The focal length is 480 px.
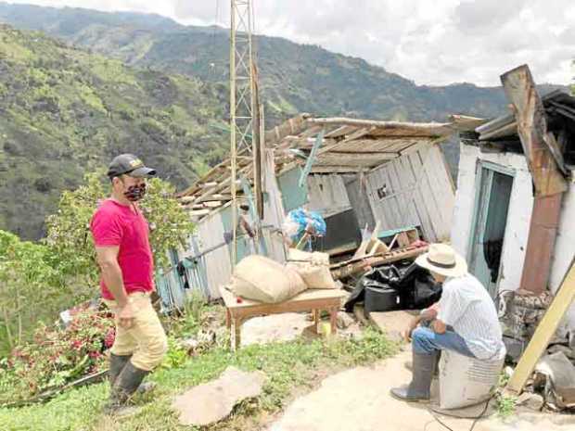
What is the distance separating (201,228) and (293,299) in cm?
856

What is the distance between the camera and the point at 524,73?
17.9ft

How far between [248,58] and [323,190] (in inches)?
172

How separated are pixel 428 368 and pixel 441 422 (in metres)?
0.46

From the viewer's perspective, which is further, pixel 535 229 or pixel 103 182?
pixel 103 182

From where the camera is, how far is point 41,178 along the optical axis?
48.9 m

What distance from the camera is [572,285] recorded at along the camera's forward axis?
4.53 meters

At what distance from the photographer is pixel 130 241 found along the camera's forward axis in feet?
13.1

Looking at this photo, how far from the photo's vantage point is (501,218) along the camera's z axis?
7.50 metres

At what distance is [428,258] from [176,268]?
40.1ft

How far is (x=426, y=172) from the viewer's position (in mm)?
10758

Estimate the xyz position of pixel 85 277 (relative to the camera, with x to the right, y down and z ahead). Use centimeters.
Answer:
(-498, 153, 1193)

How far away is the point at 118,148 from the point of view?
6562 cm

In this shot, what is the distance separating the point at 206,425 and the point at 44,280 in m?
9.41

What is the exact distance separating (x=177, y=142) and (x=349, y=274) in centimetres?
6946

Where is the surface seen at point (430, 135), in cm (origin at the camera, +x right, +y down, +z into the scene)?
(299, -166, 1008)

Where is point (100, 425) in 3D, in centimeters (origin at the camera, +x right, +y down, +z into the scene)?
(-155, 174, 400)

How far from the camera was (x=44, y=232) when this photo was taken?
42656 millimetres

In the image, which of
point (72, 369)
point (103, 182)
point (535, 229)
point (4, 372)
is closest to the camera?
point (535, 229)

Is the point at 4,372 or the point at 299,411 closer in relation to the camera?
the point at 299,411

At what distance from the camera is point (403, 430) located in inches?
163

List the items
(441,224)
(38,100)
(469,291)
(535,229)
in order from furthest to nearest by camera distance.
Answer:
1. (38,100)
2. (441,224)
3. (535,229)
4. (469,291)

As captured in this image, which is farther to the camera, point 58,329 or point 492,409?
point 58,329
